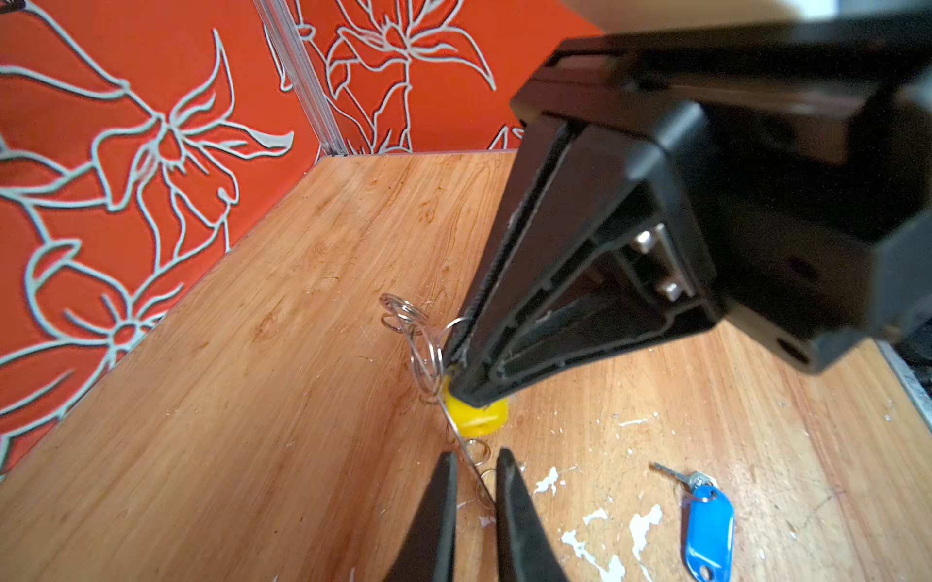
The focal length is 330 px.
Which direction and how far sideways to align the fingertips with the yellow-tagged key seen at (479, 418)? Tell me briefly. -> About 0.3 centimeters right.
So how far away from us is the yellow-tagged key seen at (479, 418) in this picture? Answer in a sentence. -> The camera is 11.5 centimeters from the yellow-tagged key seen at (479, 418).
